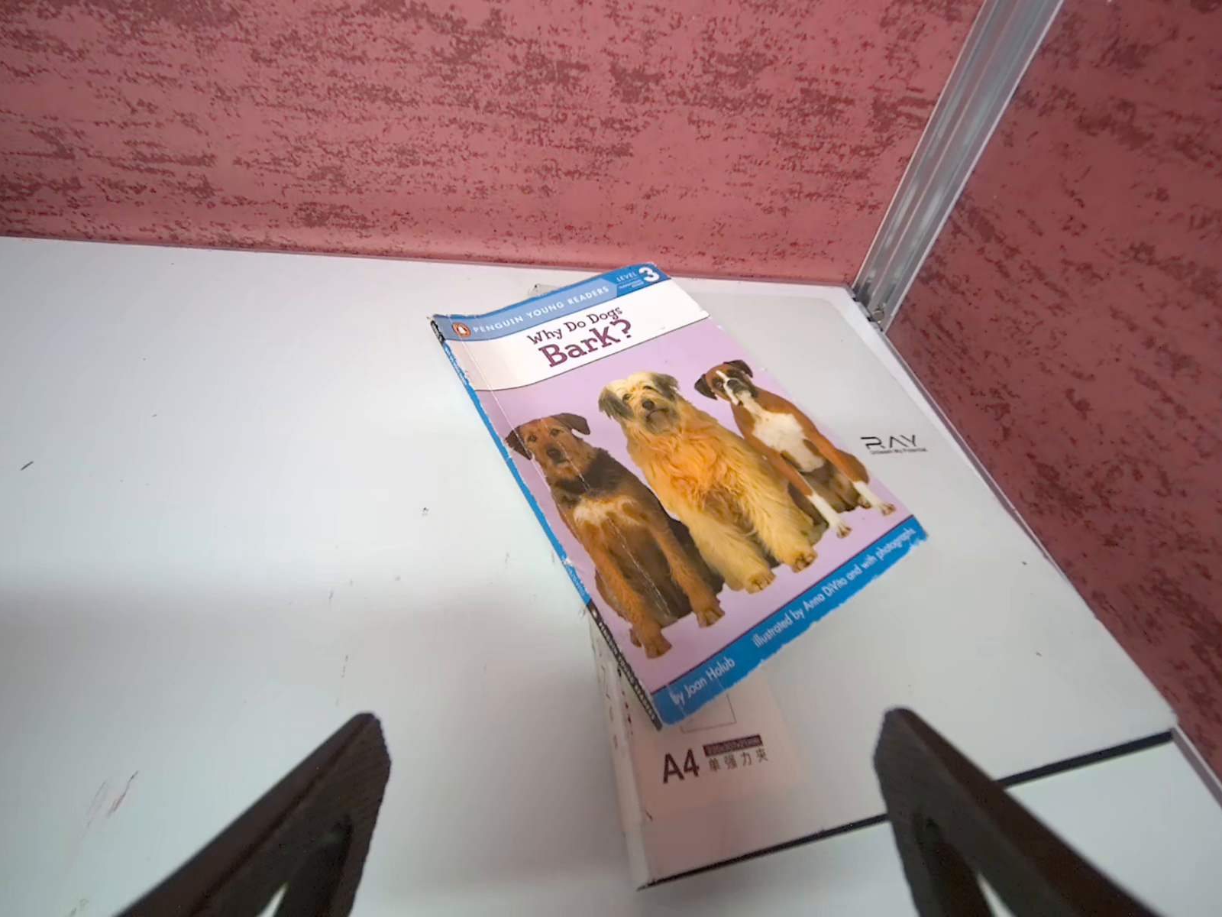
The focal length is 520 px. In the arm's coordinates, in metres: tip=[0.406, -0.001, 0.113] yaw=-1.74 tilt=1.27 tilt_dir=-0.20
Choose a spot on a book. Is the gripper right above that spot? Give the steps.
Book: pixel (679, 491)
Going straight down, the gripper lands at: (597, 860)
Error right in the picture ≈ 0.030 m
Error up in the picture ≈ 0.124 m
Picture right, in the arm's axes = (cos(yaw), sin(yaw)) = (cos(-1.74), sin(-1.74)) = (-0.168, -0.986)
Picture up, in the arm's axes = (-sin(yaw), cos(yaw)) = (0.986, -0.168)
Move = error right × picture right + error up × picture up = 0.030 × (-0.168, -0.986) + 0.124 × (0.986, -0.168) = (0.117, -0.050) m
Target = tip + move = (0.406, -0.001) + (0.117, -0.050) = (0.523, -0.051) m
Length of the move = √(0.117² + (-0.050)²) = 0.127 m
Lined up (within 0.02 m)? 0.127 ≥ 0.02, so no
